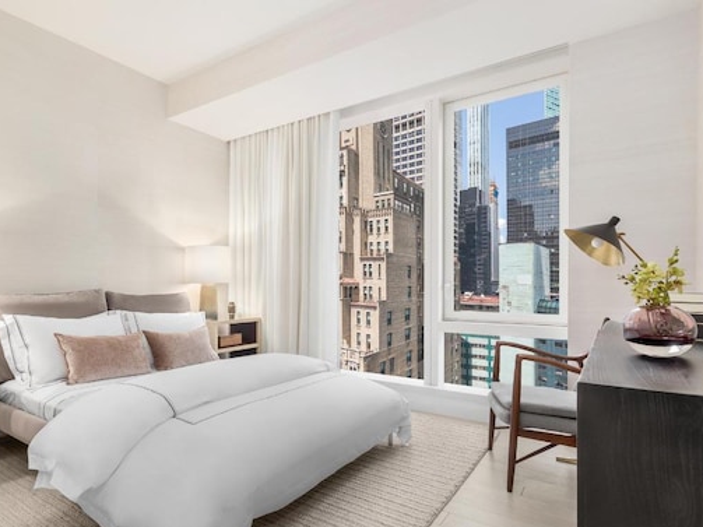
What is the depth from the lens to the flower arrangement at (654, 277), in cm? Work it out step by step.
Edges: (618, 278), (679, 255)
Real size across the line of sight ≈ 18.8 cm
Apparent size = √((679 − 618)² + (278 − 255)²) = 65 px
Focal length ≈ 440 px
Depth = focal length × real size ÷ apparent size = 440 × 18.8 ÷ 65 = 127.3 cm
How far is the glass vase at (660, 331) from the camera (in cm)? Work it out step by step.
Edges: (622, 331), (697, 331)
Real size across the line of sight ≈ 19.2 cm
Apparent size = 697 − 622 = 75 px
Depth = focal length × real size ÷ apparent size = 440 × 19.2 ÷ 75 = 112.6 cm
